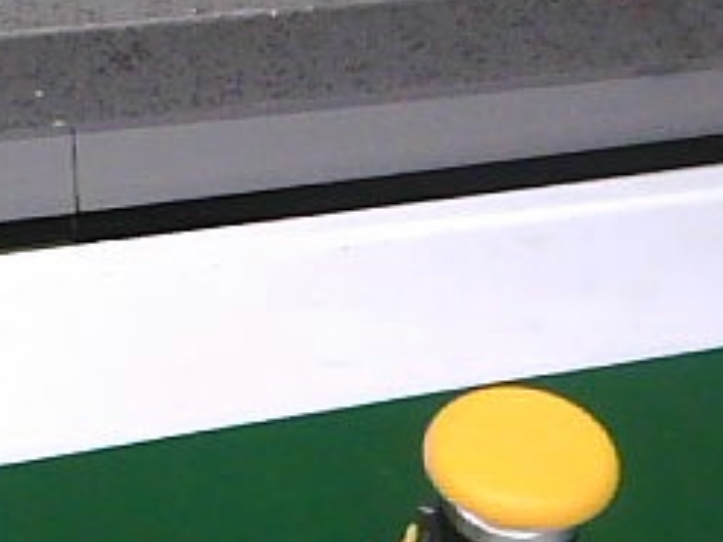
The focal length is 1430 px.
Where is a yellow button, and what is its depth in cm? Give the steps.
Position in the image: (522, 458)
Edges: (425, 458), (619, 458)
Apparent size = 619 - 425 = 194 px
Physical size ~ 3.7 cm
Depth = focal length * physical size / apparent size = 1430 * 3.7 / 194 = 27.3 cm
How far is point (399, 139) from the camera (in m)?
0.582
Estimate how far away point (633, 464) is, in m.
0.388
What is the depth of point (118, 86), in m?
0.523
